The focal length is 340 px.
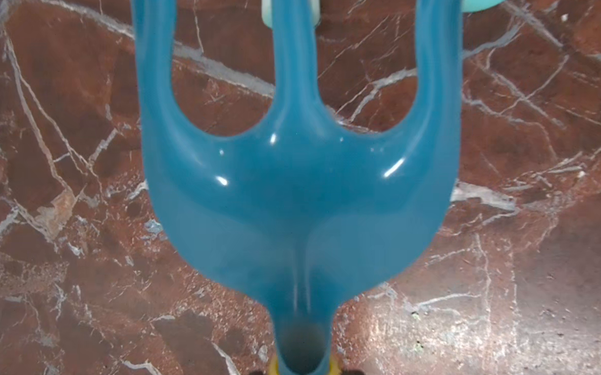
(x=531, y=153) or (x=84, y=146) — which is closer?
(x=531, y=153)

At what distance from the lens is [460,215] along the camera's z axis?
6.21 inches

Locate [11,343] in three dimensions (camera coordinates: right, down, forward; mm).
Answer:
(-190, 96, 226)

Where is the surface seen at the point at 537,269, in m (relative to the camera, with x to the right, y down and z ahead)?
(0.107, 0.035, 0.153)

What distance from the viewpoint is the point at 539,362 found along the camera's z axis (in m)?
0.16

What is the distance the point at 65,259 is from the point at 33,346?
64 millimetres

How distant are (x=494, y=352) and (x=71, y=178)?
244 mm

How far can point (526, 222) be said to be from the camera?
0.498 feet

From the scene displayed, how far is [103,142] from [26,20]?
3.14 inches

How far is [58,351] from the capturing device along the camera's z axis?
0.22 metres

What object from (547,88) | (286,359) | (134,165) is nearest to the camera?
(286,359)

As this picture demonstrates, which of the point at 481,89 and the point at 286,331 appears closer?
the point at 286,331

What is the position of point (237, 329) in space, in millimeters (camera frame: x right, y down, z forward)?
(-35, 74, 189)

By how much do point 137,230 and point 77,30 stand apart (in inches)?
4.26

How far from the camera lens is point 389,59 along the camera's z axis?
0.16 metres

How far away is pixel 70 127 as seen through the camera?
0.657 ft

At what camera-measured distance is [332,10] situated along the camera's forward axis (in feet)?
0.53

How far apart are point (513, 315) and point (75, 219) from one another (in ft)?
0.79

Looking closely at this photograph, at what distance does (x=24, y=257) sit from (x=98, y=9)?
0.15m

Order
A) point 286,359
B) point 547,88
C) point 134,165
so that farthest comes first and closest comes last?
point 134,165, point 547,88, point 286,359

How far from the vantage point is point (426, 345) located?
0.17 meters

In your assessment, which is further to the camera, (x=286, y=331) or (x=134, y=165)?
(x=134, y=165)

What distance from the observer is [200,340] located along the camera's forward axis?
19.5cm
